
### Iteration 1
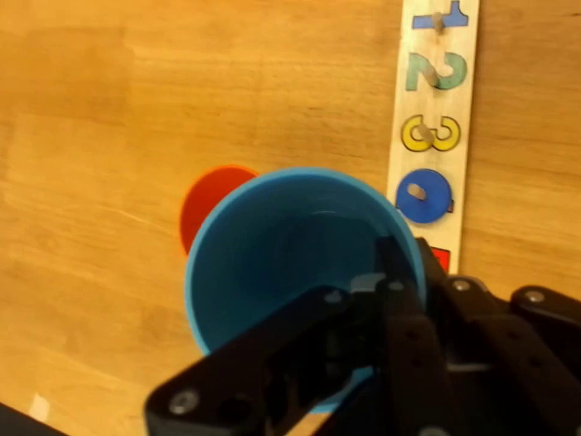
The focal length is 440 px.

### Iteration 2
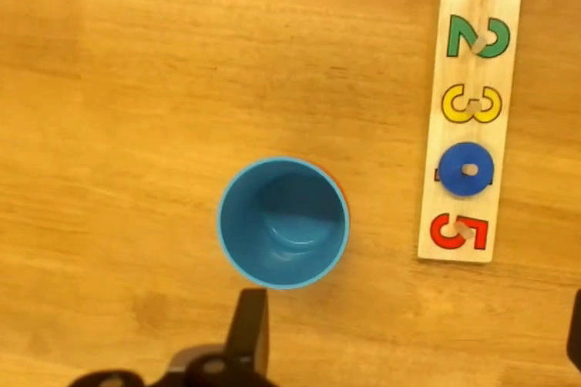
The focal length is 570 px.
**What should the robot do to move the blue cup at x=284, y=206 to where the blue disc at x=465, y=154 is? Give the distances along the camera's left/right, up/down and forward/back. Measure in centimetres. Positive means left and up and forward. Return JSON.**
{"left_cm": -12.7, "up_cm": 3.4, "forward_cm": -3.2}

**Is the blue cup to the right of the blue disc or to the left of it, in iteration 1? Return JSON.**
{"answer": "left"}

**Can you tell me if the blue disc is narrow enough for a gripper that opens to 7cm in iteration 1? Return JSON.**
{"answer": true}

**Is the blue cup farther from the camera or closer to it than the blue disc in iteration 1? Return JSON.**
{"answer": "closer"}

